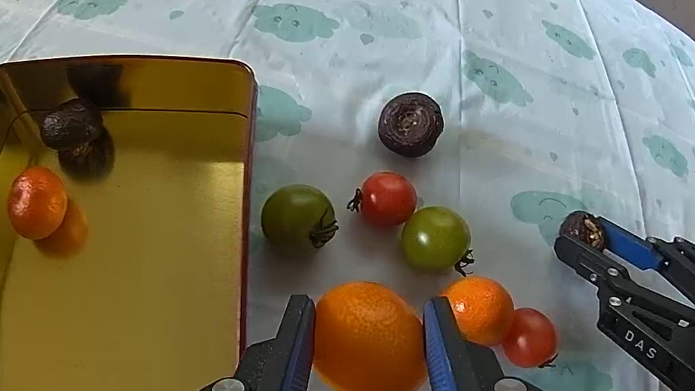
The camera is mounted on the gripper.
Query: Between the red tomato at x=529, y=343 and the orange at x=367, y=331, what's closest to the camera?
[A] the red tomato
[B] the orange
Result: B
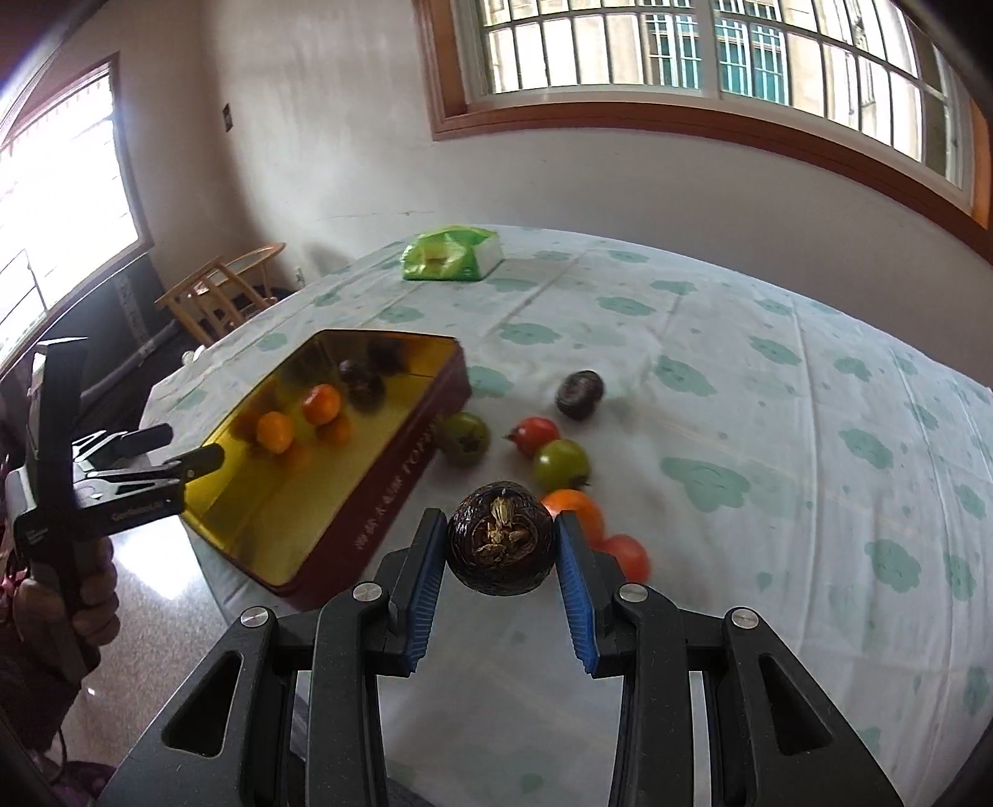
Query: Between the green tomato at x=560, y=464 and the dark passion fruit at x=581, y=393, what's closest to the camera?
[A] the green tomato
[B] the dark passion fruit
Result: A
